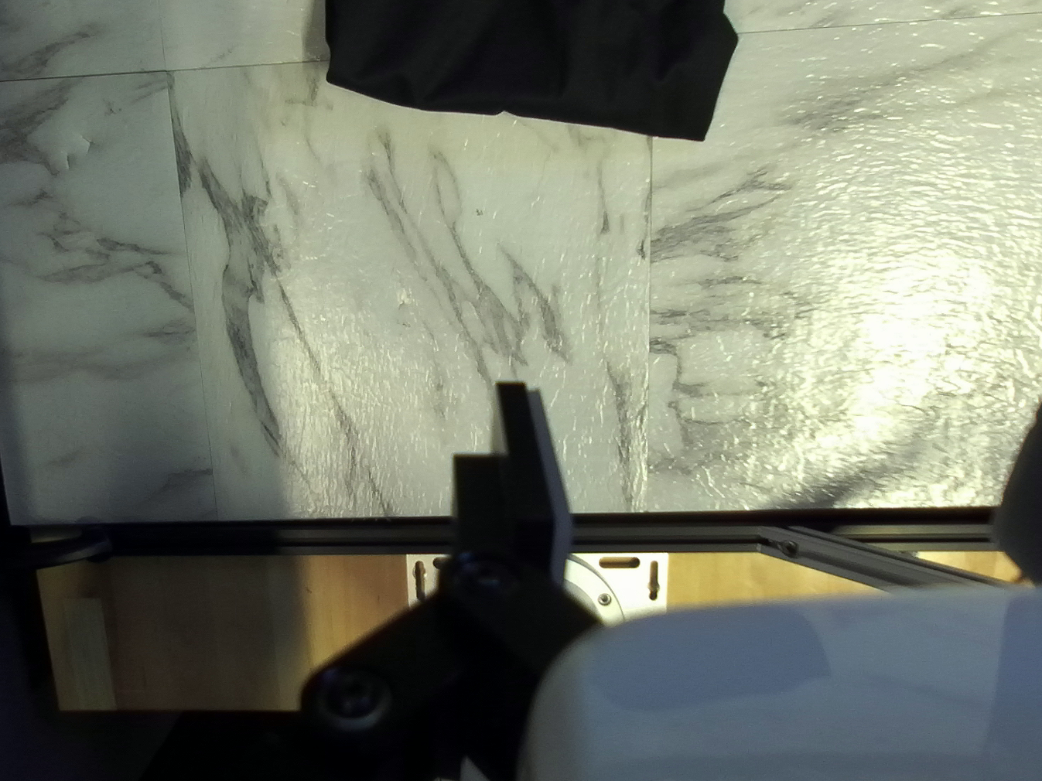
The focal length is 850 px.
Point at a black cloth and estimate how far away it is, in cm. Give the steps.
Pixel: (586, 52)
Endpoints: (330, 61), (729, 61)
Apparent span = 729 − 330 = 399 px
Physical span ≈ 23.2 cm
Distance from the camera = focal length × physical span ÷ apparent span = 850 × 23.2 ÷ 399 = 49.4 cm
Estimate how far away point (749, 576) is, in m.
0.59
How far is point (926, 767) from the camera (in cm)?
6.6
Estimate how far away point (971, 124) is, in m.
0.52
